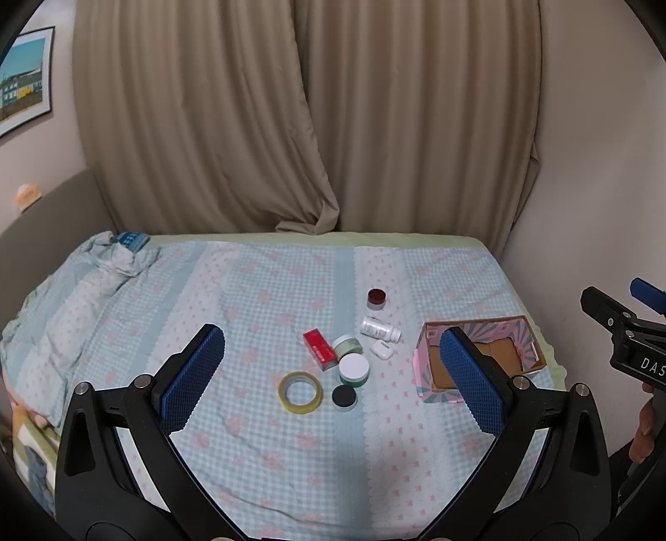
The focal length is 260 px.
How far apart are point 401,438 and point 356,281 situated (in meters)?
0.483

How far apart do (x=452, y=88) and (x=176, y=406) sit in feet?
3.437

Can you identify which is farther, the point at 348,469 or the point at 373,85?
the point at 373,85

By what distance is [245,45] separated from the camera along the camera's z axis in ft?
2.133

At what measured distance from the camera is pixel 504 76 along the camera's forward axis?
60.6 centimetres

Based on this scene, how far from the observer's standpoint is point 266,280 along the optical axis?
0.785m

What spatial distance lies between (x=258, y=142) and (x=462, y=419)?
1081mm

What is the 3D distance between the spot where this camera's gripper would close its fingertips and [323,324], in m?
0.539

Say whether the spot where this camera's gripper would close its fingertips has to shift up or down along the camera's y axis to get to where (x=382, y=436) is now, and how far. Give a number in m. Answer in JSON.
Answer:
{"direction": "down", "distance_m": 0.314}

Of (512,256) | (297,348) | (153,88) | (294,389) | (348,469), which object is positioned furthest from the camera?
(512,256)

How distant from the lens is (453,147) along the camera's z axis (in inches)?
33.99

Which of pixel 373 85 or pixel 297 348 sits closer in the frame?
pixel 297 348

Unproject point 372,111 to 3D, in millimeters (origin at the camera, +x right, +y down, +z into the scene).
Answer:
(141, -521, 813)

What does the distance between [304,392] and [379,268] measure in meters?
0.477

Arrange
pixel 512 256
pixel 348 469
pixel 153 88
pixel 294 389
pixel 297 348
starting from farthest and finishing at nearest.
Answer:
pixel 512 256
pixel 153 88
pixel 297 348
pixel 294 389
pixel 348 469

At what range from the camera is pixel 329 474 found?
33.6 cm

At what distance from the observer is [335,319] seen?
2.177ft

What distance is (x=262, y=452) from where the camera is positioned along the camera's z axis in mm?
368

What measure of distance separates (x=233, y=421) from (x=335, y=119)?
0.978 metres

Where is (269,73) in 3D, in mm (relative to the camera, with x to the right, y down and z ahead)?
(-229, -654, 729)

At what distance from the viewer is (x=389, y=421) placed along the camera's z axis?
426mm

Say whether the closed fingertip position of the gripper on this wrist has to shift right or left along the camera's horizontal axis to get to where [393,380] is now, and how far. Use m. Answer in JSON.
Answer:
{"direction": "right", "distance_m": 0.131}

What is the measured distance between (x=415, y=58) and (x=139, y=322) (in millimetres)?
1248

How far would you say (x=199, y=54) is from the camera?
26.63 inches

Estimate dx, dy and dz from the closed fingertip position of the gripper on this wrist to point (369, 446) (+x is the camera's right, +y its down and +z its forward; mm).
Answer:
(69, 325, 253)

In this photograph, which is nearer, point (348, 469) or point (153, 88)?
point (348, 469)

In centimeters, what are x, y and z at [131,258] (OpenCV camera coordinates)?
(-80.8, 0.9, 79.4)
